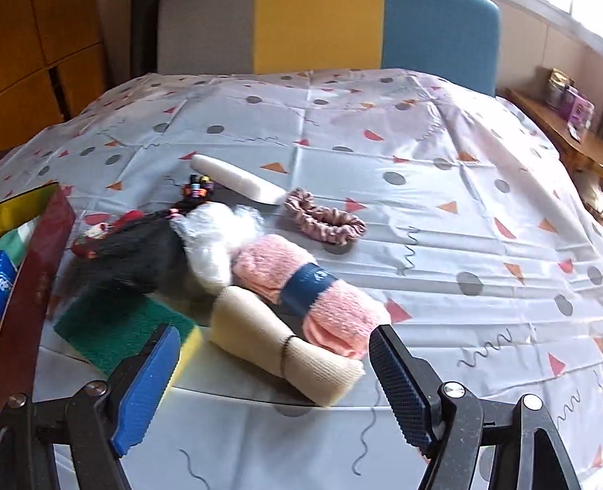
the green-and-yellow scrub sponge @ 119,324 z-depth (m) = 0.177
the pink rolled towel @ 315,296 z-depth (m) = 0.207
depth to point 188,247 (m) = 0.219
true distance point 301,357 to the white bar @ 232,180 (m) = 0.182
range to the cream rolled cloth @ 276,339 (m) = 0.177
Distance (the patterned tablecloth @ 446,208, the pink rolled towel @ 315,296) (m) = 0.222
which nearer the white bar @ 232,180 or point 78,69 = white bar @ 232,180
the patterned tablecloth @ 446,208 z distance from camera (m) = 0.331
